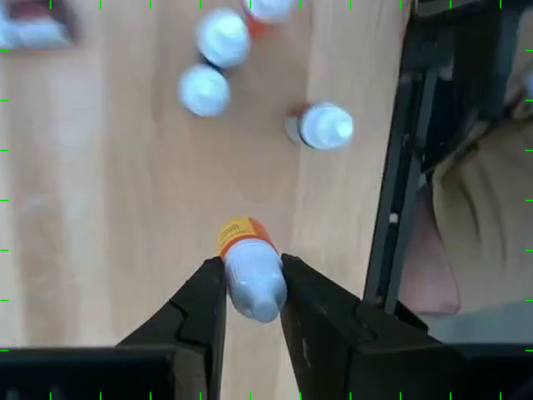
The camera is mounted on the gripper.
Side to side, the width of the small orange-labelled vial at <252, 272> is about 15 millimetres.
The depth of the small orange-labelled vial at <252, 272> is 89 millimetres.
